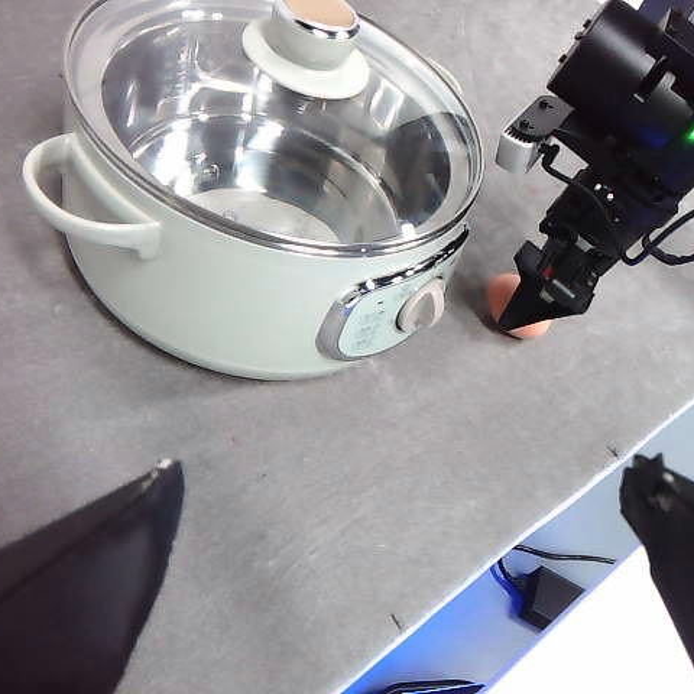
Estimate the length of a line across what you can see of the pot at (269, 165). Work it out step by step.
True size ≈ 21.8 cm
Edges: (67, 117), (461, 246)
Size in the image = √((461 − 67)² + (246 − 117)²) = 415 px
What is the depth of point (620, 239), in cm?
41.9
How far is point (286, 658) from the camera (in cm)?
33.7
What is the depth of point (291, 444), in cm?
40.8
